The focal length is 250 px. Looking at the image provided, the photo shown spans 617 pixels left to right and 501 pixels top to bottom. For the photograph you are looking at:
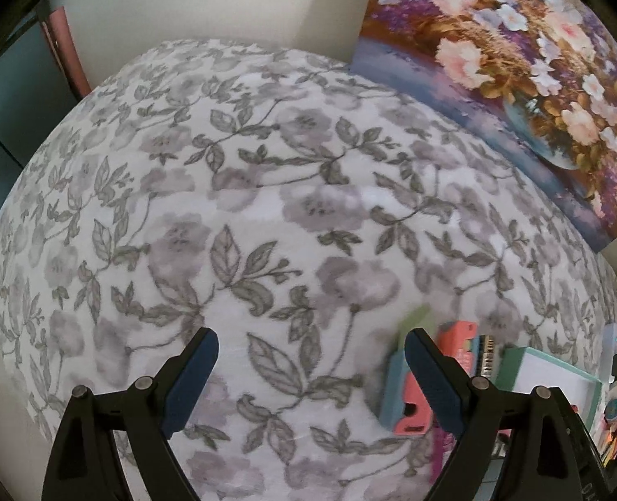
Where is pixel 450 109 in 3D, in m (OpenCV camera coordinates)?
(0.210, -0.214, 0.292)

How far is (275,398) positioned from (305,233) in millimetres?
136

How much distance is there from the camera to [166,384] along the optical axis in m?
0.07

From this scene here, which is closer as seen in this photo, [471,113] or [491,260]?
[491,260]

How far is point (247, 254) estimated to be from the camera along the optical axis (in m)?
0.20

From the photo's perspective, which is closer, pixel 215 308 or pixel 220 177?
pixel 215 308

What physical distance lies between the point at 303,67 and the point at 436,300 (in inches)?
14.70

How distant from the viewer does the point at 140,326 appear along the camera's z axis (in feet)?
0.57

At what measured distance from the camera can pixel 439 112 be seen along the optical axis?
0.999 ft

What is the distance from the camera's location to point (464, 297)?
202 millimetres

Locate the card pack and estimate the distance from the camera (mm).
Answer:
(402, 395), 153 mm

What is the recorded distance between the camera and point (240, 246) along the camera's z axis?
20.5 cm

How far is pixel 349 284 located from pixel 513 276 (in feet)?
0.65

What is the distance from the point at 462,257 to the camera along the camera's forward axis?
8.54 inches

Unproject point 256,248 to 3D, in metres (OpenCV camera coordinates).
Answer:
(-0.043, -0.002, 0.206)

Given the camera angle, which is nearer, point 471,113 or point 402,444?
point 402,444

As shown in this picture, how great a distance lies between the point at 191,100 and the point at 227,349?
0.32 metres

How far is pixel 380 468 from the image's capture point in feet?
0.47
